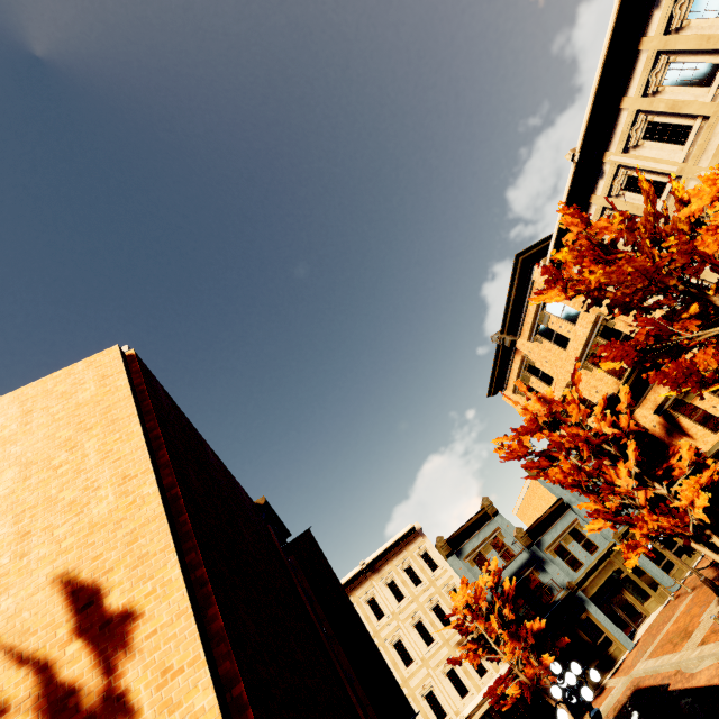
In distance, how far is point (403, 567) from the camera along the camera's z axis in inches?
1054

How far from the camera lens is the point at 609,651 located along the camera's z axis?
861 inches

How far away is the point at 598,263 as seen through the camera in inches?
360

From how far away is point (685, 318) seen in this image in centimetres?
1012

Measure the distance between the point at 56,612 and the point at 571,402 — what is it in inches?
705

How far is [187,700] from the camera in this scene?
3.00m

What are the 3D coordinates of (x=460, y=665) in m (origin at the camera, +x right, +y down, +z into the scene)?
(6.00, 18.28, 21.47)

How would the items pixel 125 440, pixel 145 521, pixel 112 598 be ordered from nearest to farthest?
1. pixel 112 598
2. pixel 145 521
3. pixel 125 440

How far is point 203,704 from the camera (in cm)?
297

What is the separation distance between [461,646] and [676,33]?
3080cm

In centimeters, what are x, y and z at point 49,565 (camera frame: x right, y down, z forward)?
(-339, 226, 394)

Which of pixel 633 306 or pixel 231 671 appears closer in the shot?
pixel 231 671

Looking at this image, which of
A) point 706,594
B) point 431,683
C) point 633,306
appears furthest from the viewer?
point 431,683

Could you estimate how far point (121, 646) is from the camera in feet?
10.9

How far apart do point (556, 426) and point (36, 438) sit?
62.3ft

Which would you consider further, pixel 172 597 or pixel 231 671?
pixel 172 597

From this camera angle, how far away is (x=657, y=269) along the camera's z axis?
854 centimetres

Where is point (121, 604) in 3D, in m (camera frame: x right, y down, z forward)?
(-2.36, 2.44, 3.58)

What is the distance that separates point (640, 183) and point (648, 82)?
697 cm

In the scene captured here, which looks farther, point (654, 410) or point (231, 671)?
point (654, 410)

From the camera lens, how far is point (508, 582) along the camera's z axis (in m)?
23.0

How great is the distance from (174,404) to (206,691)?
5.73 metres

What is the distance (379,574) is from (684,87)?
3030cm
